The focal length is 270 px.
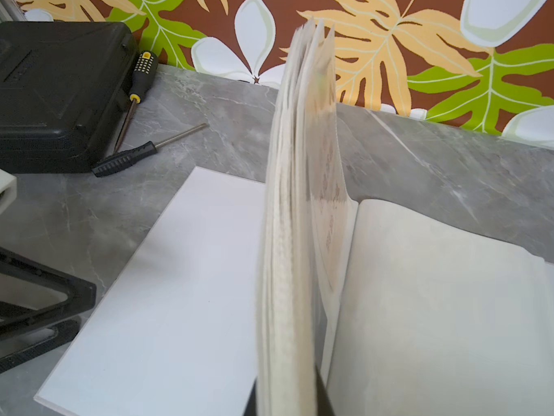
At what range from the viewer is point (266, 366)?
0.07 meters

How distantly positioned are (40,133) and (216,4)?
0.919ft

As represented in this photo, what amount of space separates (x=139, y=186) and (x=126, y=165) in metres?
0.03

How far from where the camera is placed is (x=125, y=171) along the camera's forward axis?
0.34 m

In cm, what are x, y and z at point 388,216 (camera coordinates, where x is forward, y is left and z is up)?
(30.5, -12.6, -0.9)

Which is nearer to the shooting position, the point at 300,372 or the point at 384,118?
the point at 300,372

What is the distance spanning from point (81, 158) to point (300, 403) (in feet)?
1.16

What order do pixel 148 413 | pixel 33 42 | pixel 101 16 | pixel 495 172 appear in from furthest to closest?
pixel 101 16 > pixel 33 42 > pixel 495 172 > pixel 148 413

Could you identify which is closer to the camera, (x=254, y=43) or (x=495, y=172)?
(x=495, y=172)

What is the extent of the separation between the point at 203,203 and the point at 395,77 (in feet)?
1.04

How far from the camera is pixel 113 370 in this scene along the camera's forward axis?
22.4 cm

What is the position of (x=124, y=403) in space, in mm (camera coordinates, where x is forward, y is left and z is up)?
(212, 117, -141)

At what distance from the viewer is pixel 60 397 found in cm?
21.5

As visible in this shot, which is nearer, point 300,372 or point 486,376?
point 300,372

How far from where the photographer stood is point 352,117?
39.7cm

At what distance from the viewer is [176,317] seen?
0.808 ft

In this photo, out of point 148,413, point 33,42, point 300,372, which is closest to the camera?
point 300,372

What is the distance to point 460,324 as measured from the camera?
0.24 metres

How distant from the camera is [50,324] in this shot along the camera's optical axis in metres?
0.16

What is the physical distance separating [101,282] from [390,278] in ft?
0.92

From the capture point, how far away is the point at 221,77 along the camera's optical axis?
452mm

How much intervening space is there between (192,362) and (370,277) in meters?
0.18

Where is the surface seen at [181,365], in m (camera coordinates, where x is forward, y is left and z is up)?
(0.225, 0.078, -0.121)
